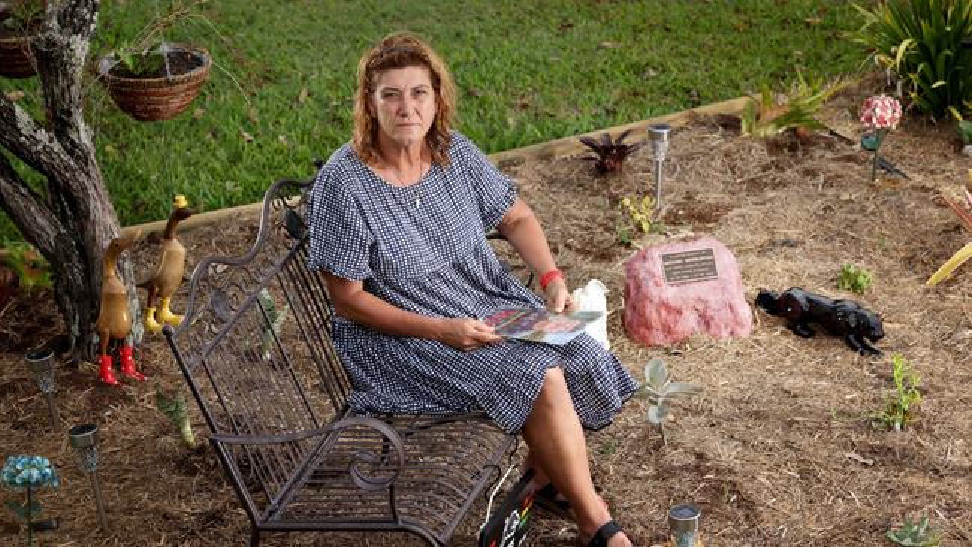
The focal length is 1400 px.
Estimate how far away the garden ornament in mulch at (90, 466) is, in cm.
435.2
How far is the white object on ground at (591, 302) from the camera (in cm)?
544.9
